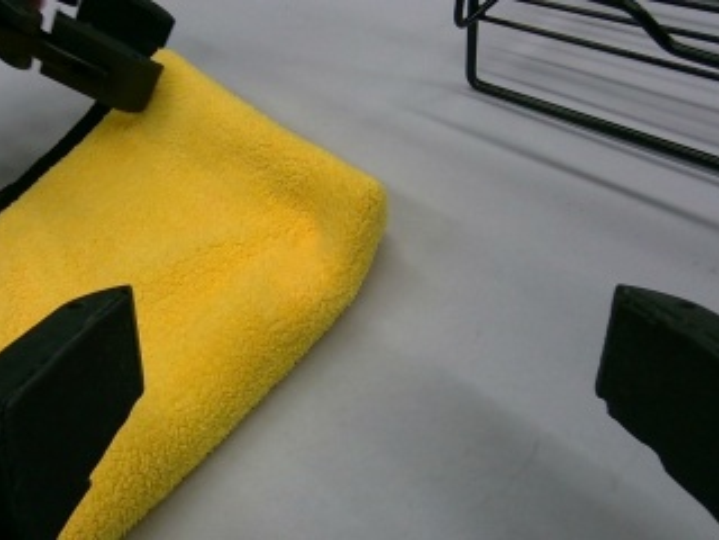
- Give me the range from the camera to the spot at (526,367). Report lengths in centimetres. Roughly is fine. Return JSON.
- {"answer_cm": 15}
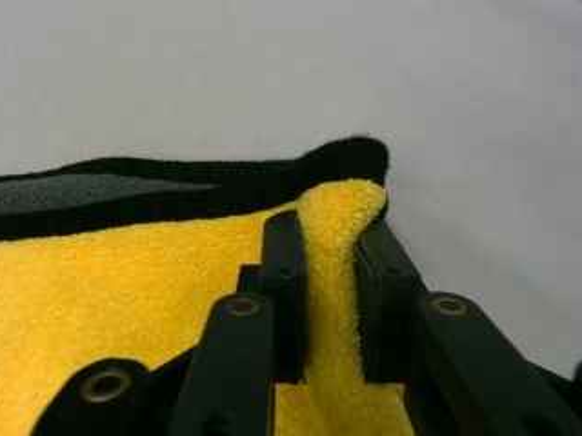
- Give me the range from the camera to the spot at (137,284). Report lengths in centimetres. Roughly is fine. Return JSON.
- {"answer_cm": 10}
